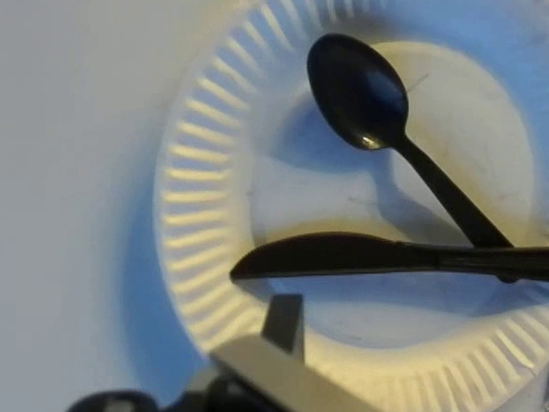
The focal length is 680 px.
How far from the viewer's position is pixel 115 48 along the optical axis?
263mm

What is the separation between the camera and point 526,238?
320 mm

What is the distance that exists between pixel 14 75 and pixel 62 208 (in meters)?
0.050

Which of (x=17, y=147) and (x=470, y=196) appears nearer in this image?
(x=17, y=147)

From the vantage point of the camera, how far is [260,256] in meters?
0.277

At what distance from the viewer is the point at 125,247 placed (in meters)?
0.276

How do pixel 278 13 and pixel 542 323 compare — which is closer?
pixel 278 13

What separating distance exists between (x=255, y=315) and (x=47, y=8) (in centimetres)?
13.8

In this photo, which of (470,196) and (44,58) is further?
(470,196)

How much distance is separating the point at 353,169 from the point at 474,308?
94 millimetres

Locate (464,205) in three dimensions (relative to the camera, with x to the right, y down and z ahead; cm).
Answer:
(8.5, 0.0, 29.6)

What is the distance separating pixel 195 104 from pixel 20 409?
13.6 cm

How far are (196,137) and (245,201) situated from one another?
35 millimetres

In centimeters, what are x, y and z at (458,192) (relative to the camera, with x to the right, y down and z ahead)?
(8.1, -0.6, 29.3)

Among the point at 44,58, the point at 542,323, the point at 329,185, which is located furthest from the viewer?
the point at 542,323

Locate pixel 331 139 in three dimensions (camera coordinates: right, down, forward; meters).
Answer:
(0.024, -0.028, 0.284)

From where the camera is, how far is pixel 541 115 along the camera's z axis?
30.7 centimetres

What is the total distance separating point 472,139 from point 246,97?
0.352ft

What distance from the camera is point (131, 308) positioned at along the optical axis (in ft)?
0.920

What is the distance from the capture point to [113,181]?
270 millimetres

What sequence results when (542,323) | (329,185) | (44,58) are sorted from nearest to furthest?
(44,58)
(329,185)
(542,323)

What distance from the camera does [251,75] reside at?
0.265 meters

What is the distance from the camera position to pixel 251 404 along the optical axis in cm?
10.6
